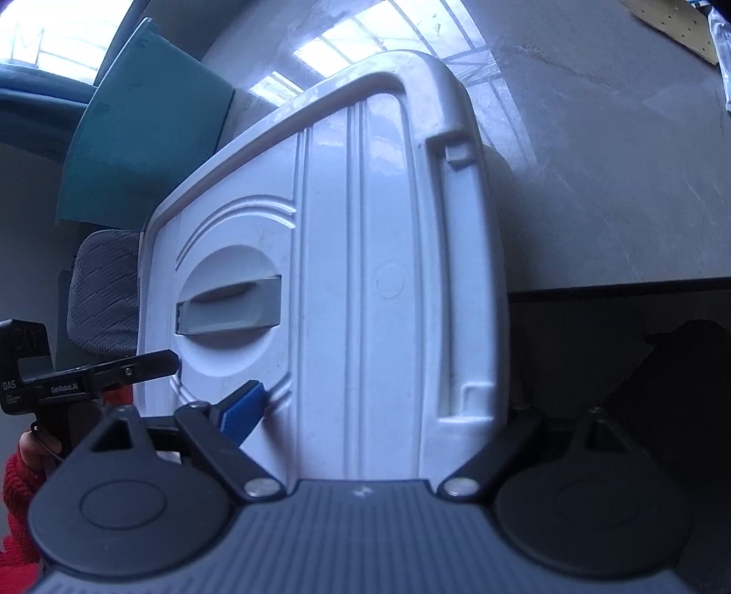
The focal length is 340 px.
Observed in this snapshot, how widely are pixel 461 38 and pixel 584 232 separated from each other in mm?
144

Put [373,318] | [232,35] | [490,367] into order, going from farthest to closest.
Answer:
[232,35] > [373,318] > [490,367]

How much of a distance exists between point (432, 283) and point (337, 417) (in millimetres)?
60

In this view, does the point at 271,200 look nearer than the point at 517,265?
No

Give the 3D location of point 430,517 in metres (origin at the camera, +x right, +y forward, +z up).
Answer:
(0.011, 0.050, -0.036)

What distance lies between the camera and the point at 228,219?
0.183 meters

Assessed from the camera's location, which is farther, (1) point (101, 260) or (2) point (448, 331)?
(1) point (101, 260)

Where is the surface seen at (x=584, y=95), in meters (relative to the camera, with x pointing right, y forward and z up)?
(0.104, 0.113, 0.101)

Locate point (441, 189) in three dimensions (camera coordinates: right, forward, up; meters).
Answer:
(0.024, 0.101, 0.037)

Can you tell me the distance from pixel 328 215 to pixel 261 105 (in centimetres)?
25.0

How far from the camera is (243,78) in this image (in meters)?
0.363

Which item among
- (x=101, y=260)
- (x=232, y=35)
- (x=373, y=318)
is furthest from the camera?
(x=101, y=260)

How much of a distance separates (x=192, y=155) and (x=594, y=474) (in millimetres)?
405

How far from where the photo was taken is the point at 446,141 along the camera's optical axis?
0.323 feet

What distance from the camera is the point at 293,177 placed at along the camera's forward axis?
0.497 feet

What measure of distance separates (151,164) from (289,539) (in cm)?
35.7

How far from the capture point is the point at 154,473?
0.054 metres

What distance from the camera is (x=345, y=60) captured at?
0.712 ft

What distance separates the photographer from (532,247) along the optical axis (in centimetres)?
12.1

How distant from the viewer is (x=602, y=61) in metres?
0.109

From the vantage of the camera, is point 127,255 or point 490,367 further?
point 127,255

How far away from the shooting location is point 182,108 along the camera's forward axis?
29.3cm

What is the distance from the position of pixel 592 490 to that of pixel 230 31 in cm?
89.6
